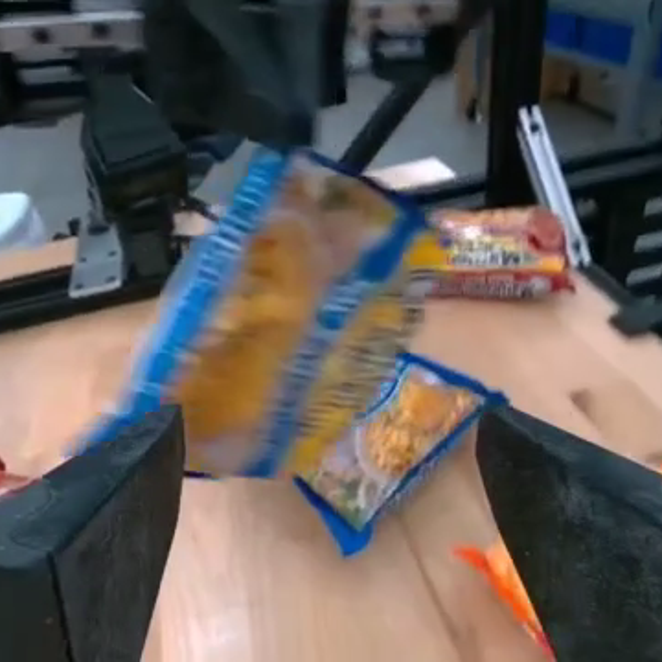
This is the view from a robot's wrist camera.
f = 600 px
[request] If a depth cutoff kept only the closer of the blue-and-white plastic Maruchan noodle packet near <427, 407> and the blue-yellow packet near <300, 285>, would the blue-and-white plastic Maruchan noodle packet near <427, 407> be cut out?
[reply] yes
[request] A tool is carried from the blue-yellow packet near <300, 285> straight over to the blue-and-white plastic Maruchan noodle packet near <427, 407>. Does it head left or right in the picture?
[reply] right
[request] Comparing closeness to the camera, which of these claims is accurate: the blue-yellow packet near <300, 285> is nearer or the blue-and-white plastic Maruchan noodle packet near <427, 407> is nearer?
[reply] the blue-yellow packet is nearer
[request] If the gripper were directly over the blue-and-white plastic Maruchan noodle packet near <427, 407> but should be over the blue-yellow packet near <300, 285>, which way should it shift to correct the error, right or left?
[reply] left
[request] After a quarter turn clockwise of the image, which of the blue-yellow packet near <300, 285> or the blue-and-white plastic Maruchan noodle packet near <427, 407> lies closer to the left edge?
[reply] the blue-and-white plastic Maruchan noodle packet
